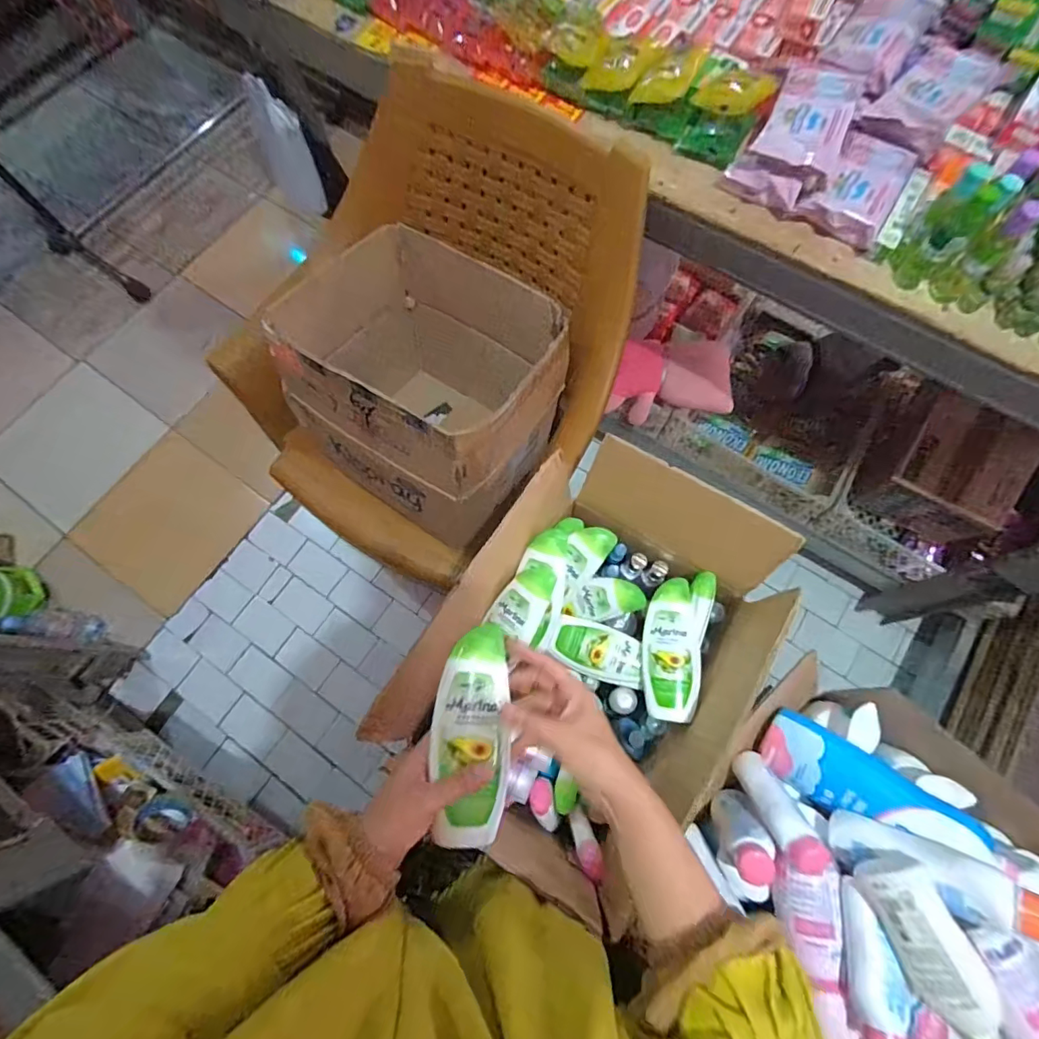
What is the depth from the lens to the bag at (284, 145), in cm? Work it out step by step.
Edge pixels: (253, 74), (309, 217)
Actual span across the line of sight ≈ 31.4 cm
Span in the image = √((309 - 253)² + (217 - 74)²) = 154 px
Focal length ≈ 500 px
Depth = focal length · actual span / span in the image = 500 · 31.4 / 154 = 101.9 cm
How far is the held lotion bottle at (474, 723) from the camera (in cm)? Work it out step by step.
Edge pixels: (475, 626), (475, 851)
Actual span across the line of sight ≈ 19.1 cm
Span in the image = 851 - 626 = 225 px
Depth = focal length · actual span / span in the image = 500 · 19.1 / 225 = 42.4 cm
